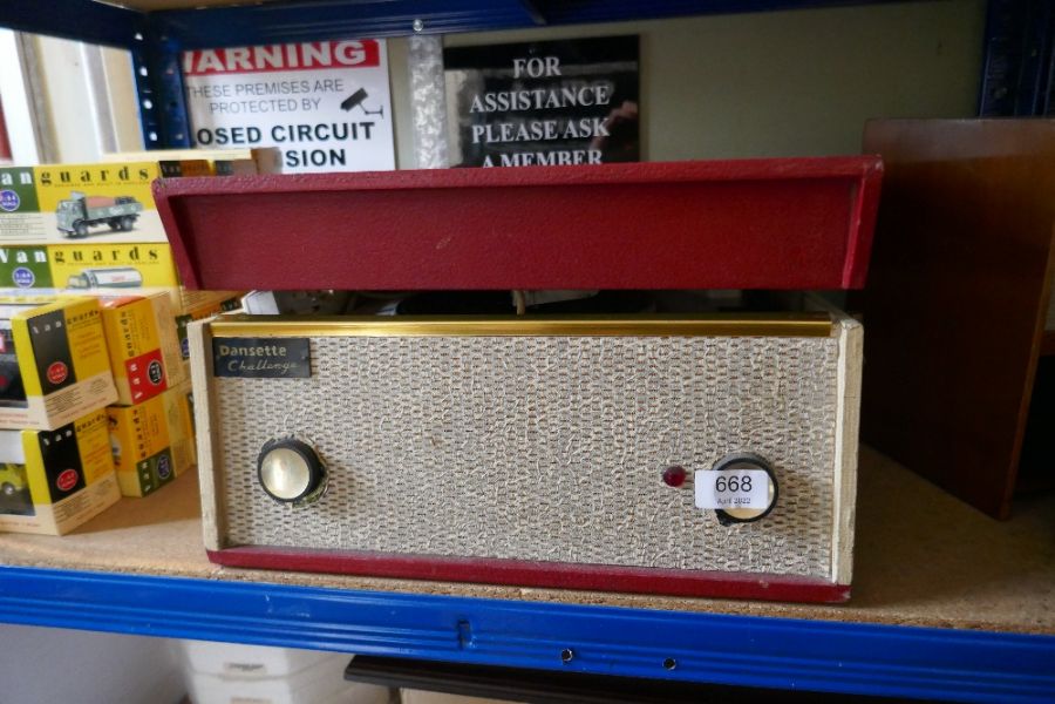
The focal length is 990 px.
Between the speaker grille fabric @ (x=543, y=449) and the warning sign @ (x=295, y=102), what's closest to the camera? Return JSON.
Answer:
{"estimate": "speaker grille fabric"}
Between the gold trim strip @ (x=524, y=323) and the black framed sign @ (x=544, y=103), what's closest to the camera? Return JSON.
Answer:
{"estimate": "gold trim strip"}
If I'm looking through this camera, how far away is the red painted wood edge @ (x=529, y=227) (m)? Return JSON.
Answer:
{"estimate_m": 0.554}
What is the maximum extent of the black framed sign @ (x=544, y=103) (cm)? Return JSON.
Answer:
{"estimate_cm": 17.3}
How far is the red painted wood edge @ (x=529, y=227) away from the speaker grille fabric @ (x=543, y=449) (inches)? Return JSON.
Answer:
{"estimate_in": 5.3}
